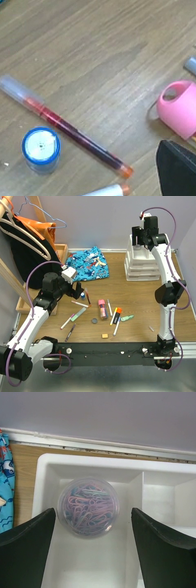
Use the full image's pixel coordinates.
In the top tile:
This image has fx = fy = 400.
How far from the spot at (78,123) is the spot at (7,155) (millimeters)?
69 millimeters
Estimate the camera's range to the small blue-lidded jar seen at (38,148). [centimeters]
28.6 centimeters
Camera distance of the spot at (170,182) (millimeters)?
139 millimeters
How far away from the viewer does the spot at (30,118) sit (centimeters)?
35.2 centimeters
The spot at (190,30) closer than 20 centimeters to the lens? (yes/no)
no
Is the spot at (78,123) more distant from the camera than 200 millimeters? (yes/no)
yes
